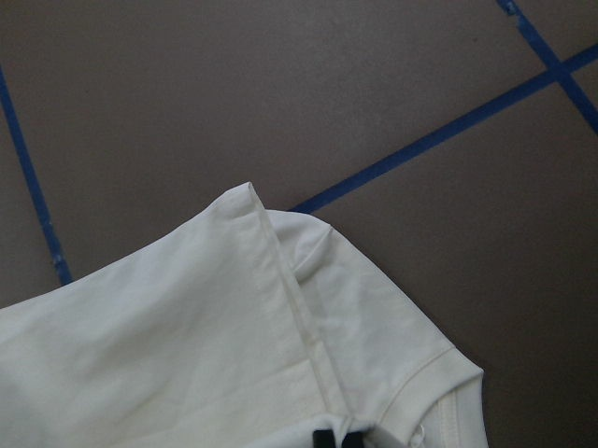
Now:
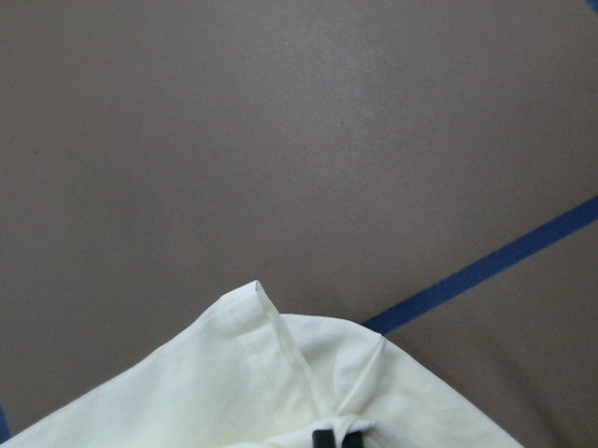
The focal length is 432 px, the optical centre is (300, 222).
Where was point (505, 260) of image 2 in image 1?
[404, 155]
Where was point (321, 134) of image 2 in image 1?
[286, 74]
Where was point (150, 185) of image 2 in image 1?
[167, 111]
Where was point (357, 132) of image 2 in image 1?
[310, 71]
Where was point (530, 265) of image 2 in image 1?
[421, 158]
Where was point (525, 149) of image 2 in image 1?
[424, 81]
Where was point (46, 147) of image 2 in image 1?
[95, 87]
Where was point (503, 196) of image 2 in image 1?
[406, 113]
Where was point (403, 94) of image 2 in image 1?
[343, 45]
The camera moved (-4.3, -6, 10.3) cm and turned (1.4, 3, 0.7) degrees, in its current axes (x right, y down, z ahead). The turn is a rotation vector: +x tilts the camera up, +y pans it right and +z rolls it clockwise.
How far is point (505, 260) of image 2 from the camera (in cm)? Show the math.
Match in image 1: (404, 155)
Lens distortion: small
With the camera's turn undone = (404, 155) rotated by (-1.4, -3, -0.7) degrees = (379, 165)
Disparity in x = 379 − 505 = -126 px
Pixels from centre = 379 − 300 = 79 px
Depth = (focal length × move right − pixels from centre × move ahead) / disparity = (432 × (-4.3) − 79 × 10.3) / (-126) = (-1857.6 − 813.7) / (-126) = -2671.3 / (-126) = 21.2 cm
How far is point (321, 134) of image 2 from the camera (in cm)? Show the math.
Match in image 1: (286, 74)
Lens distortion: small
With the camera's turn undone = (286, 74) rotated by (-1.4, -3, -0.7) degrees = (262, 86)
Disparity in x = 262 − 321 = -59 px
Pixels from centre = 262 − 300 = -38 px
Depth = (focal length × move right − pixels from centre × move ahead) / disparity = (432 × (-4.3) − (-38) × 10.3) / (-59) = (-1857.6 − (-391.4)) / (-59) = -1466.2 / (-59) = 24.9 cm
